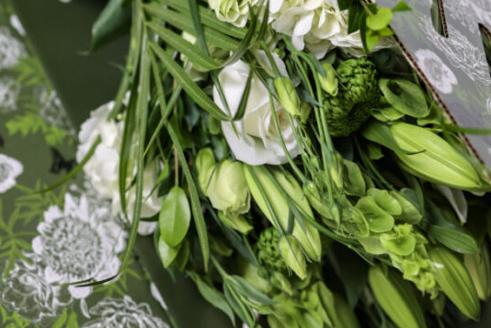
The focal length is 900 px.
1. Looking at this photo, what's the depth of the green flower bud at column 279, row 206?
0.659 metres
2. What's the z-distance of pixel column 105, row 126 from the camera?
0.748 metres
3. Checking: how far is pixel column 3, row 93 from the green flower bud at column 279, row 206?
0.297 metres
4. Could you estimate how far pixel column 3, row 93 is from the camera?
0.818 metres
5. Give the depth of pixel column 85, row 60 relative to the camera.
0.851 metres
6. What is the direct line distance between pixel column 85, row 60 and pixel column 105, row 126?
0.121 metres
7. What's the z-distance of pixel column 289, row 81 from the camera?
0.628 metres
